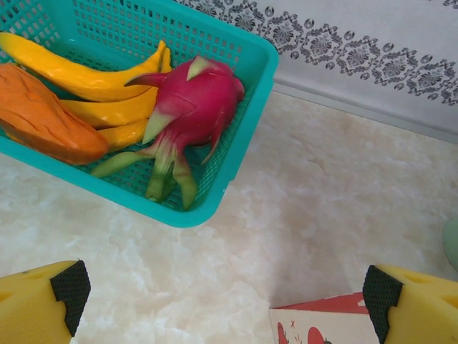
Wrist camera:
Query: The dragon fruit @ (199, 96) is the destination. Which way should the teal basket @ (104, 35) be pushed: left or right?
Result: right
Query: In the image, should the dragon fruit @ (199, 96) move up or down to reach the teal basket @ (104, 35)?
Result: up
